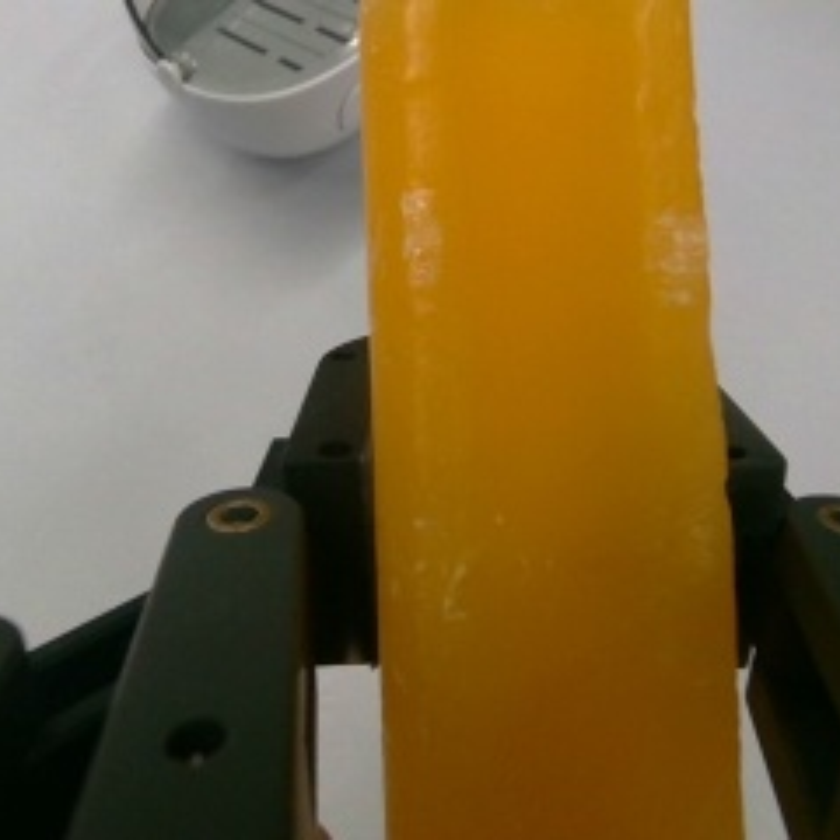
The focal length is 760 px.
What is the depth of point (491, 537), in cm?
7.3
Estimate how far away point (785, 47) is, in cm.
28.5
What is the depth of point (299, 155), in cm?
24.8
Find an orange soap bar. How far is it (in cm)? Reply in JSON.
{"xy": [551, 516], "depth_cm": 7.4}
